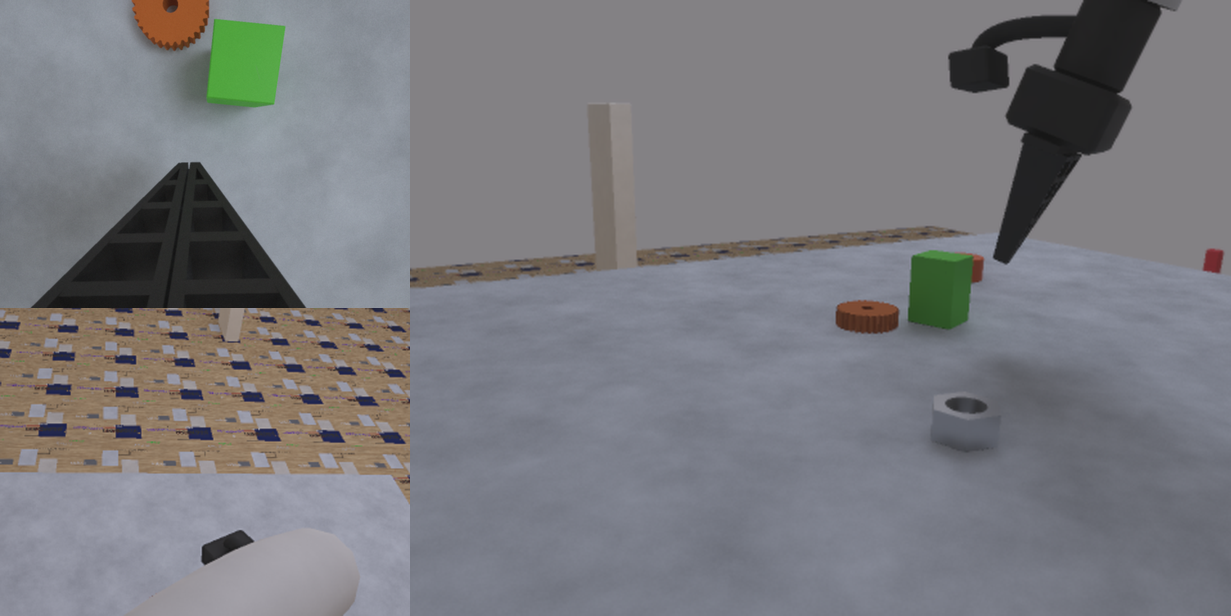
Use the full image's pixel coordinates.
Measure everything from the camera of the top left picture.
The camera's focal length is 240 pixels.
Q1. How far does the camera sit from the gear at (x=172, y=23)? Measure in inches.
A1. 5.9 inches

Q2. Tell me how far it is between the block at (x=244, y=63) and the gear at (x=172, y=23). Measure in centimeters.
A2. 6.5 centimeters

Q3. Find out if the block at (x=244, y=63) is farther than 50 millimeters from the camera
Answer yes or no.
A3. yes

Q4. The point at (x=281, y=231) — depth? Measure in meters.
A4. 0.186 meters

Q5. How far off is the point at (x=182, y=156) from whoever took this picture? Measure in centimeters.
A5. 17.7 centimeters

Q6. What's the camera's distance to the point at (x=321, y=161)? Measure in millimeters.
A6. 176 millimeters

